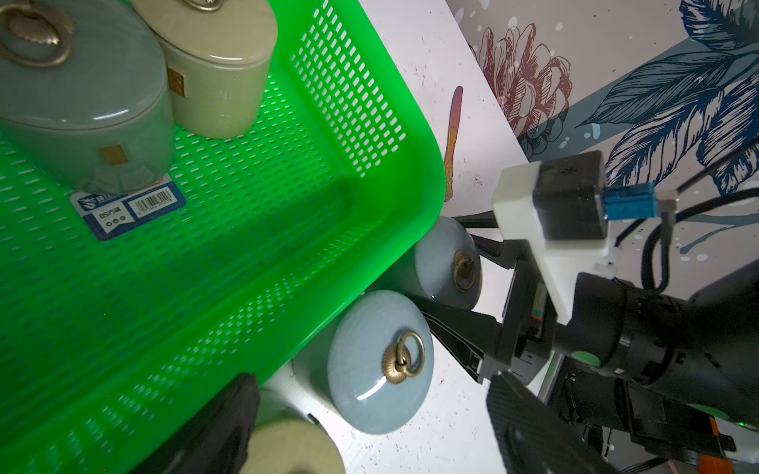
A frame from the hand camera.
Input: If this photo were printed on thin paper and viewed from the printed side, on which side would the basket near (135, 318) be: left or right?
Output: left
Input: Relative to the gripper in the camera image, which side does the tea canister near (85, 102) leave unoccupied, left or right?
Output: right
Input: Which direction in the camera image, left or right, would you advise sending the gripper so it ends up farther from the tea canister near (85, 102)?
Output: right
